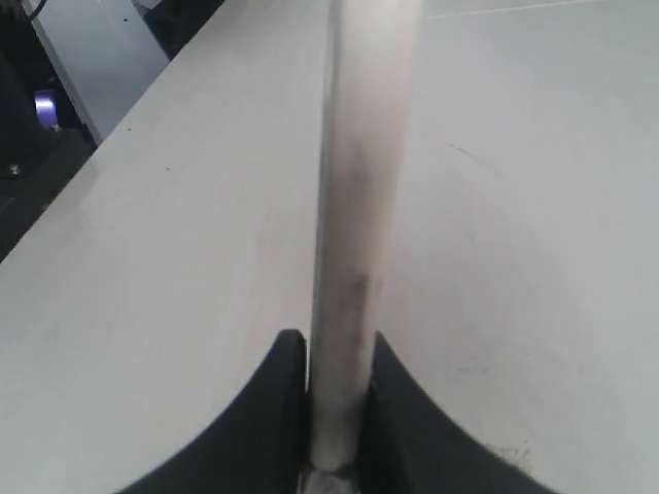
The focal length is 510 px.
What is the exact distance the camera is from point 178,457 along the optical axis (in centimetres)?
6.9

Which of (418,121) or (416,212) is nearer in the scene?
(416,212)

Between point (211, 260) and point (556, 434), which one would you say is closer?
point (556, 434)

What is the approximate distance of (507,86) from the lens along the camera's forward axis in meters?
0.496

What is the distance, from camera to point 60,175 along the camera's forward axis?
0.446 m

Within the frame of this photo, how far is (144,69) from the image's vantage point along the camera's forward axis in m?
1.189

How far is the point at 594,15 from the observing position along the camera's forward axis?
617 mm

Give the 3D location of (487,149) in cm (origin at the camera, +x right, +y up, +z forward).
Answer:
(12.9, 6.3, 41.1)

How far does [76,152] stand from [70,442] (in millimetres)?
300

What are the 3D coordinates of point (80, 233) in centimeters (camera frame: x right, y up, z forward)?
(-18.8, -0.4, 39.0)

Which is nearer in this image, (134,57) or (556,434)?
(556,434)

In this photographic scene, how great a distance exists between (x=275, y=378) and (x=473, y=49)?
0.570m

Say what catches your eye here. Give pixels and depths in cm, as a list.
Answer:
- handle (360, 185): 6.8 cm

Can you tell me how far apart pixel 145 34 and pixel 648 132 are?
1075mm

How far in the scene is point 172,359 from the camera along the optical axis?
0.924ft

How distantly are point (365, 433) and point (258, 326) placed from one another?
203mm

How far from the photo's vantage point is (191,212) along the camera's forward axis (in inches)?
15.46

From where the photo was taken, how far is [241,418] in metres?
0.079
